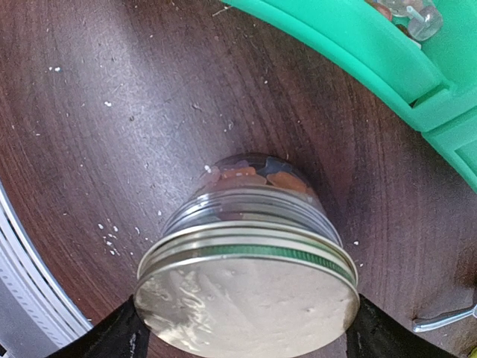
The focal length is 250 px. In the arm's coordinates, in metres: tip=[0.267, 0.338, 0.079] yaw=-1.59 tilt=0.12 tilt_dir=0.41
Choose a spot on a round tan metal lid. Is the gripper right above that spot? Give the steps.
Round tan metal lid: pixel (216, 305)
Spot straight below the gripper: (246, 312)
Error right in the picture ≈ -0.009 m
Error up in the picture ≈ 0.017 m
Picture right, in the arm's axes = (cos(yaw), sin(yaw)) = (cos(-1.59), sin(-1.59)) = (-0.019, -1.000)
Picture up, in the arm's axes = (-sin(yaw), cos(yaw)) = (1.000, -0.019)
Move = error right × picture right + error up × picture up = -0.009 × (-0.019, -1.000) + 0.017 × (1.000, -0.019) = (0.017, 0.009) m
New position = tip + move = (0.267, 0.338) + (0.017, 0.009) = (0.284, 0.347) m
Length of the move = √(0.017² + 0.009²) = 0.019 m
Lined up (within 0.02 m)? 0.019 < 0.02, so yes
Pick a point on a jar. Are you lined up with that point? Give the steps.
Jar: pixel (249, 275)
Spot straight below the gripper: (246, 312)
Error right in the picture ≈ 0.002 m
Error up in the picture ≈ 0.032 m
Picture right, in the arm's axes = (cos(yaw), sin(yaw)) = (cos(-1.59), sin(-1.59)) = (-0.019, -1.000)
Picture up, in the arm's axes = (-sin(yaw), cos(yaw)) = (1.000, -0.019)
Move = error right × picture right + error up × picture up = 0.002 × (-0.019, -1.000) + 0.032 × (1.000, -0.019) = (0.032, -0.003) m
New position = tip + move = (0.267, 0.338) + (0.032, -0.003) = (0.299, 0.335) m
Length of the move = √(0.032² + (-0.003)²) = 0.032 m
Lined up (within 0.02 m)? 0.032 ≥ 0.02, so no
